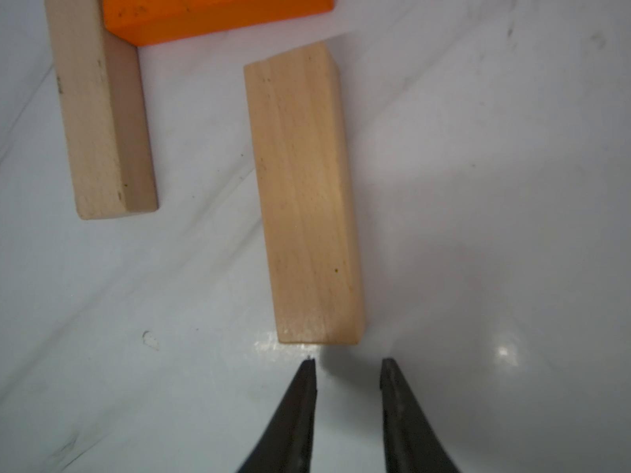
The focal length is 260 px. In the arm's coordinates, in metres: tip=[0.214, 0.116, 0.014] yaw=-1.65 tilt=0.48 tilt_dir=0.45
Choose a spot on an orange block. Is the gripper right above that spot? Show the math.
Orange block: at (148, 22)
Spot straight below the gripper: (352, 367)
Error right in the picture ≈ -0.076 m
Error up in the picture ≈ 0.121 m
Picture right, in the arm's axes = (cos(yaw), sin(yaw)) = (cos(-1.65), sin(-1.65)) = (-0.079, -0.997)
Picture up, in the arm's axes = (-sin(yaw), cos(yaw)) = (0.997, -0.079)
Move = error right * picture right + error up * picture up = -0.076 * (-0.079, -0.997) + 0.121 * (0.997, -0.079) = (0.127, 0.066) m
Goal = tip + move = (0.214, 0.116) + (0.127, 0.066) = (0.341, 0.182) m
Length of the move = sqrt(0.127^2 + 0.066^2) = 0.143 m
Lined up (within 0.02 m)? 0.143 >= 0.02, so no
